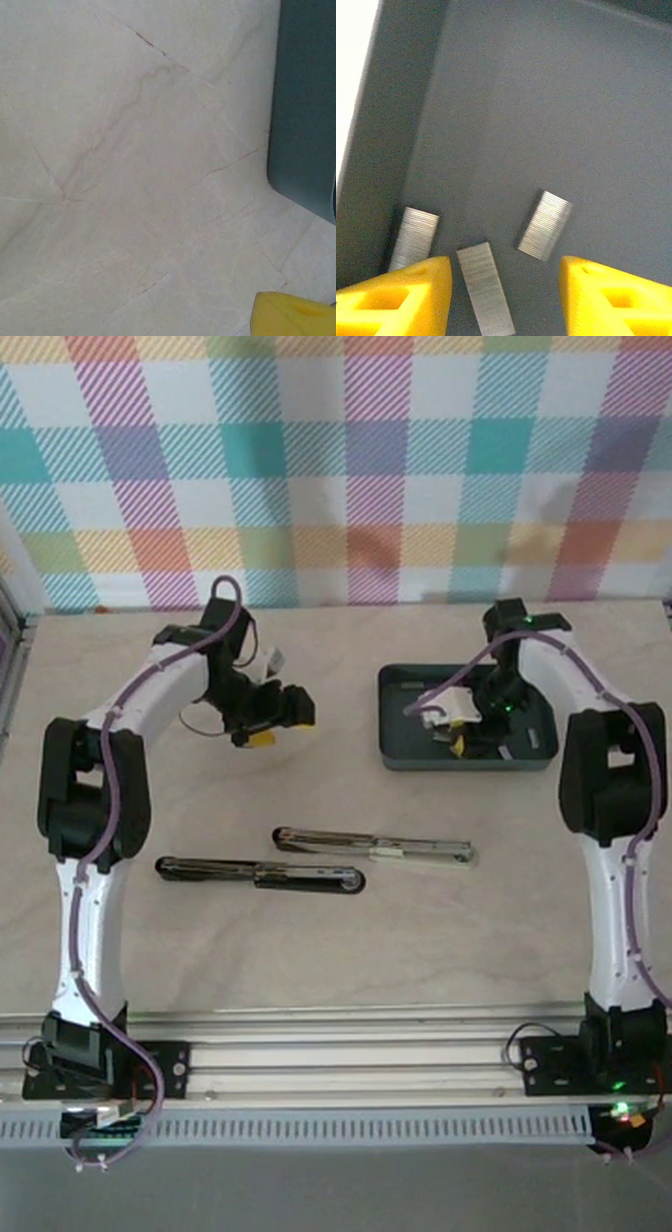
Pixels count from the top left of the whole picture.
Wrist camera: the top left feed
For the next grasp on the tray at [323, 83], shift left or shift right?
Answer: right
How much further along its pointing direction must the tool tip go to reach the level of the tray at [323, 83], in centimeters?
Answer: 9.9
